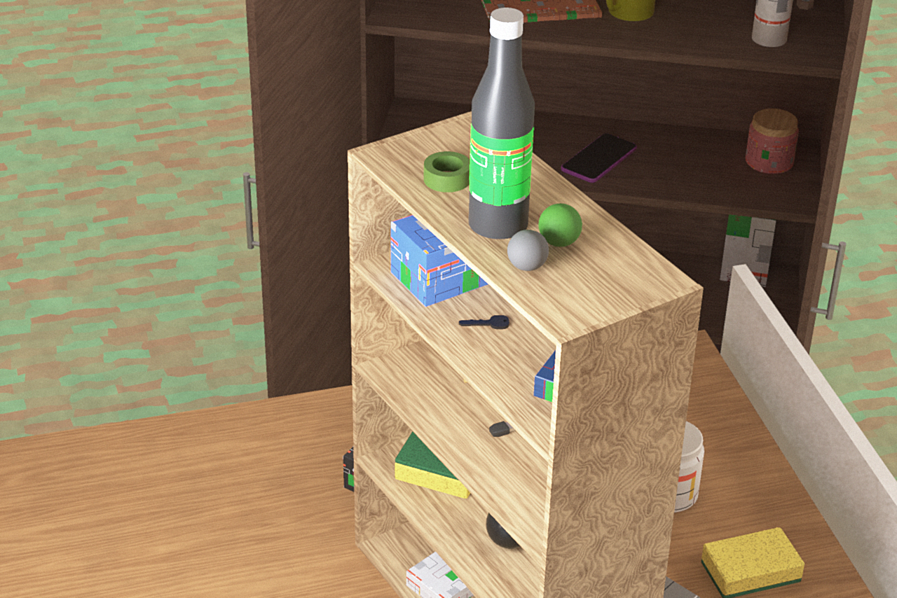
Q: Along the viewing direction, how far away is the plug at [500, 428] in meters?
A: 1.94 metres.
Q: I want to know how far the key at [492, 322] is from the plug at [500, 428]. (in meters)
A: 0.14 metres.
Q: Quick one: depth of the ball at [528, 250] in meters?
A: 1.67 metres.
Q: Estimate the distance from the camera to the key at [492, 322]. (in meters)
A: 1.86 metres.
Q: Less than 5 metres between the lens and the surface at [775, 554]? (Y/N)
A: Y.
Q: How far from the camera would you say the surface at [108, 248] is in meters?
A: 4.07 metres.
Q: Which is the closer of the two, the surface at [523, 547] or the surface at [165, 578]?
A: The surface at [523, 547].
